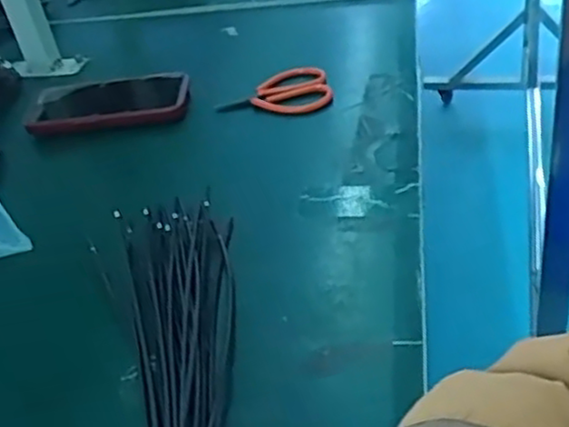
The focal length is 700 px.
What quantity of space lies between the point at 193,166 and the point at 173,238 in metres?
0.113

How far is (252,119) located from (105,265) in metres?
0.226

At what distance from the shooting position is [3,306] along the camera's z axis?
1.762 feet

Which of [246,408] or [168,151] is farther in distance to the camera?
[168,151]

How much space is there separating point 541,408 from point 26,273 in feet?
1.421

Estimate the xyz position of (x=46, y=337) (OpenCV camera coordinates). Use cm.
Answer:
(-18.2, 9.5, 53.7)

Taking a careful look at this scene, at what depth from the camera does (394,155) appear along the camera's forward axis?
0.609 metres

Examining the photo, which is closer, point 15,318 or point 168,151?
point 15,318

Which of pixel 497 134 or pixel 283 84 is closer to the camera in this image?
pixel 283 84

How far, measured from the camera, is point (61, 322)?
1.773ft

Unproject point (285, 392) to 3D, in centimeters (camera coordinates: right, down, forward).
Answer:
(0.1, 11.3, 44.1)

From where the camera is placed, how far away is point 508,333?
1.753m

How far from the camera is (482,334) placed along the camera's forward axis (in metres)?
1.772

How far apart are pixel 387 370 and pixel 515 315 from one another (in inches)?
57.02

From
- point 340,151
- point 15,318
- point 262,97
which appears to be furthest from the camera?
point 262,97

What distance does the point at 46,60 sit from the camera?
33.13 inches

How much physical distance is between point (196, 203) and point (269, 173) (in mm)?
74

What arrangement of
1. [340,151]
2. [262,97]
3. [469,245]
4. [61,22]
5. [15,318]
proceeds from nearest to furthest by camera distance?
[15,318] < [340,151] < [262,97] < [61,22] < [469,245]

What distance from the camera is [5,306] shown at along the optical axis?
0.538m

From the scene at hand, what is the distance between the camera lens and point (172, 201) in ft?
1.850

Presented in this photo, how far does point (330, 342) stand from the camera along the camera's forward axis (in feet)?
1.498

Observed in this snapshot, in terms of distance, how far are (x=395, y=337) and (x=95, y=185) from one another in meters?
0.313

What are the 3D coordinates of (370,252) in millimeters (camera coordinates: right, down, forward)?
(64, 29, 516)
